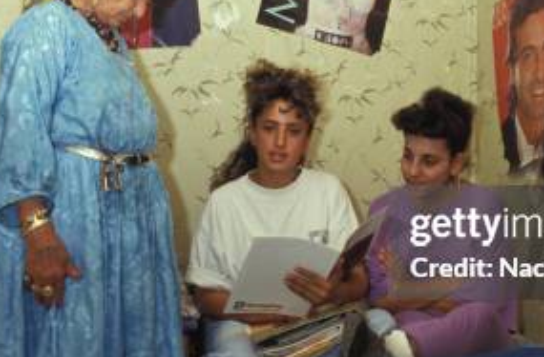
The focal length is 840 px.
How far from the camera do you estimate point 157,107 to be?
8.72 feet

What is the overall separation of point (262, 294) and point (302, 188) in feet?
1.27

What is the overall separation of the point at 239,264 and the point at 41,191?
686mm

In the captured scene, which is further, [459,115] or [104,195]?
[459,115]

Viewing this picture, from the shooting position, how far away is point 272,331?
2.03 m

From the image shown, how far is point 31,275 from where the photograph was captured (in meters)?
1.79

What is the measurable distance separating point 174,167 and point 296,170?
18.3 inches

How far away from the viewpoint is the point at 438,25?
9.45 ft

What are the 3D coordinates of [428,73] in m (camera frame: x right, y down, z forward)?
(0.54, -0.36, 2.88)

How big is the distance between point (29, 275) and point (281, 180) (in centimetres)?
82

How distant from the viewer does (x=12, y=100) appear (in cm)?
180

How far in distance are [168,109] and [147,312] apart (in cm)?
92

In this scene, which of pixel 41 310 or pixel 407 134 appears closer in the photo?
pixel 41 310

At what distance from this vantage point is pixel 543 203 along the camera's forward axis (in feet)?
7.87

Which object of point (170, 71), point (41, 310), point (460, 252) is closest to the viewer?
point (41, 310)

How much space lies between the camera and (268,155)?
235 centimetres

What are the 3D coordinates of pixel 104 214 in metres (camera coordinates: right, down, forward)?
(-0.37, 0.08, 1.89)

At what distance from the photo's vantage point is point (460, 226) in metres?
2.22

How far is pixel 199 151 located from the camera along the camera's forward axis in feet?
8.87

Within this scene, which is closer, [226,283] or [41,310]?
[41,310]

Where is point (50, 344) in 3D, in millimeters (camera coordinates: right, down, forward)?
(-473, 353, 1836)

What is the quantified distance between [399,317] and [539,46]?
0.93 metres

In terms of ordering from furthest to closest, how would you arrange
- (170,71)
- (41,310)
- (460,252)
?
(170,71) > (460,252) > (41,310)
